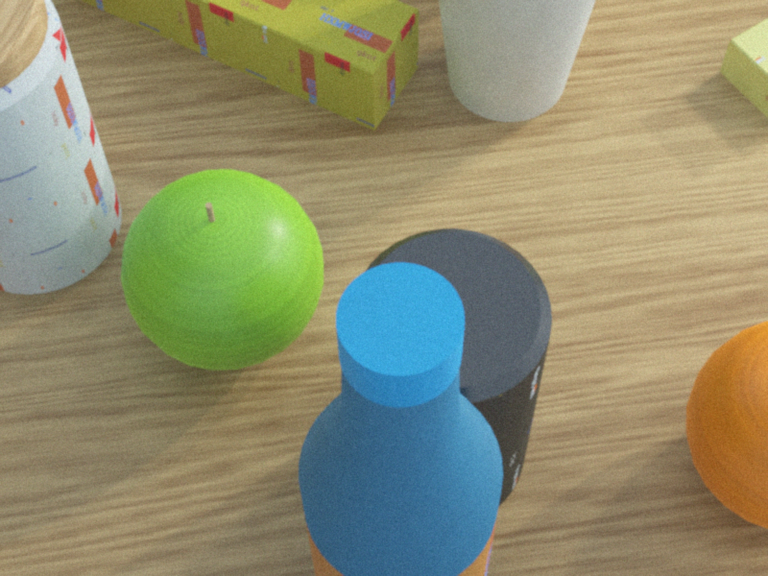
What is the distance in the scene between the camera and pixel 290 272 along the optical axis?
1.683ft

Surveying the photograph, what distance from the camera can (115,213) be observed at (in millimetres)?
580

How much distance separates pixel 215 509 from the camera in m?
0.530

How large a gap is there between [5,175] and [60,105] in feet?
0.110

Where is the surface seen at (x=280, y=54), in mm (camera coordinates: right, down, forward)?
(-47, -107, 609)

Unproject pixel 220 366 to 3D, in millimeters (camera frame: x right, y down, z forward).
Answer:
(-65, 31, 528)

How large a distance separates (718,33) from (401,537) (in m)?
0.376

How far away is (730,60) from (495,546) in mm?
260

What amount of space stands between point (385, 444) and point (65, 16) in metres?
0.398

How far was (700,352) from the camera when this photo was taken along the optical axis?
0.562 m

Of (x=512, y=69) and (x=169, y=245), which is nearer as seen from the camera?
(x=169, y=245)

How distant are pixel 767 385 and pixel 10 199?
29.1cm

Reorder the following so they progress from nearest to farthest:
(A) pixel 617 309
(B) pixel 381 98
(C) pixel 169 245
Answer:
(C) pixel 169 245
(A) pixel 617 309
(B) pixel 381 98

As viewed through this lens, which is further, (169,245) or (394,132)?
(394,132)

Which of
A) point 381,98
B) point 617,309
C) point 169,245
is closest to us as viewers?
point 169,245

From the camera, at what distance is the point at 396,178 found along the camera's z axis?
608 millimetres

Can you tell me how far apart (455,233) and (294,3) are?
202 mm

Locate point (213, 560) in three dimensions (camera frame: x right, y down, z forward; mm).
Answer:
(-67, 106, 520)

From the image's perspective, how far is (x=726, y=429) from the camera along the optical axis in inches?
18.93

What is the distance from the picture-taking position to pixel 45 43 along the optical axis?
18.91 inches

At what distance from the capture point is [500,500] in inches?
20.46

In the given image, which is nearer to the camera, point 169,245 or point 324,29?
point 169,245

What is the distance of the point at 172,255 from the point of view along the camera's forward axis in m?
0.505
